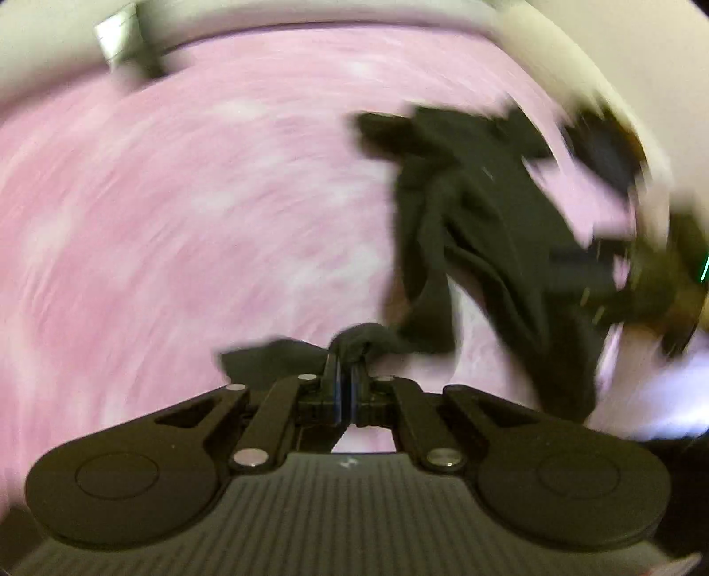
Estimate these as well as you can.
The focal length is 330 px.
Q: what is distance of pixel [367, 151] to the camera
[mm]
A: It's 415mm away.
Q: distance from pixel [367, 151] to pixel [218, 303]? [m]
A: Roughly 0.278m in a straight line.
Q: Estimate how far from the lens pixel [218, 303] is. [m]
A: Somewhere near 0.269m.
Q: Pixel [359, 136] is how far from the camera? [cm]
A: Pixel [359, 136] sits about 42.2cm away.
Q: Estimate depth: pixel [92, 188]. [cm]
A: The depth is 25.5cm.
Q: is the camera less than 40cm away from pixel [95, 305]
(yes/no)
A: yes
